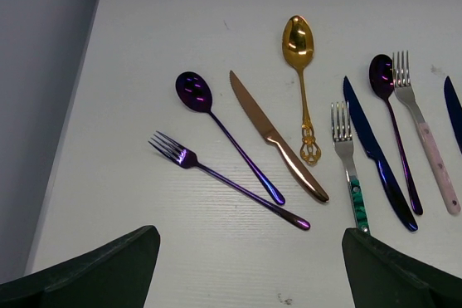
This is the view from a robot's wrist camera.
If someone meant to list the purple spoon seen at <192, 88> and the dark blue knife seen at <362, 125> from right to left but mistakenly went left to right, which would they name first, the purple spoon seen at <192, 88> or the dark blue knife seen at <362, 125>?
the purple spoon
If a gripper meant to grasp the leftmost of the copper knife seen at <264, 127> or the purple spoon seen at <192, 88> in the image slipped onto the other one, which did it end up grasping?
the copper knife
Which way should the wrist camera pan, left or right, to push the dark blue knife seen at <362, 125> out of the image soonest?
left
